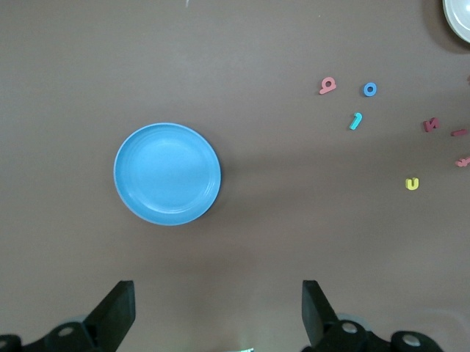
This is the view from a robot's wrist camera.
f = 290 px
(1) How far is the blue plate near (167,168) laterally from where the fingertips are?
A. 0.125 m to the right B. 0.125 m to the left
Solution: B
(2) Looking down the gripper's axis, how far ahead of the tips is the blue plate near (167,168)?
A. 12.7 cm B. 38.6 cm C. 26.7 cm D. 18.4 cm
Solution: B
